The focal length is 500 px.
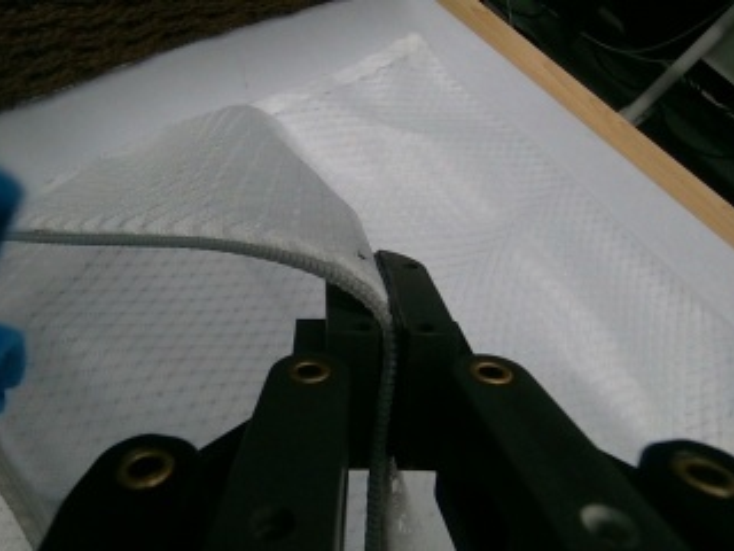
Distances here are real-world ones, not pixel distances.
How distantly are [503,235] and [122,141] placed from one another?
19.6cm

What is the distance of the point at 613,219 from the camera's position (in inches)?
11.62

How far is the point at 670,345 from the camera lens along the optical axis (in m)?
0.26

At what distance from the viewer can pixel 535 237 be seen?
0.27 meters

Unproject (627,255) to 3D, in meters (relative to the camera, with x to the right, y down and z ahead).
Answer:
(0.141, -0.011, 0.283)

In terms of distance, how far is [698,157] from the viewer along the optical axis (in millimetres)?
1577

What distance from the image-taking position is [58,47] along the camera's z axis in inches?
8.36

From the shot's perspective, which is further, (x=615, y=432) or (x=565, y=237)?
(x=565, y=237)

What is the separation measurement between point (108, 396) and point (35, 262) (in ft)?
0.21

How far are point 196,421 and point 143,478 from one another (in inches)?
5.24

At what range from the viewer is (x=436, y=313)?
0.09 meters

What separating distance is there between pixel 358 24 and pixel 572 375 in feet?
0.81

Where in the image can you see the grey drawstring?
(186, 244)

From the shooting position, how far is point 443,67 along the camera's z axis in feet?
1.06

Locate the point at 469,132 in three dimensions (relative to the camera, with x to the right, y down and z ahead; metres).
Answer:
(0.059, -0.084, 0.298)

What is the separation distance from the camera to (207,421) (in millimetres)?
182

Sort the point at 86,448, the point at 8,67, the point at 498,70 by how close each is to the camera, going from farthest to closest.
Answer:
the point at 498,70
the point at 8,67
the point at 86,448

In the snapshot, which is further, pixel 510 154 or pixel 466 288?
pixel 510 154
